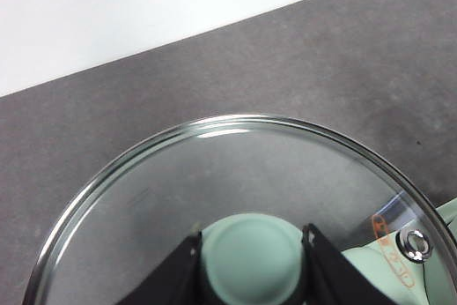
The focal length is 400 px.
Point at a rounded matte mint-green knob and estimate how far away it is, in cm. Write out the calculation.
Location: (253, 278)
Endpoints: (201, 271), (302, 271)
Size in pixels = 302 - 201 = 101 px
True size: about 2.6 cm
Distance = focal length * true size / size in pixels = 400 * 2.6 / 101 = 10.3 cm
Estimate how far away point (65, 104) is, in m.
0.500
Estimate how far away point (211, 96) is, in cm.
51.4
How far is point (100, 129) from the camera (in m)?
0.481
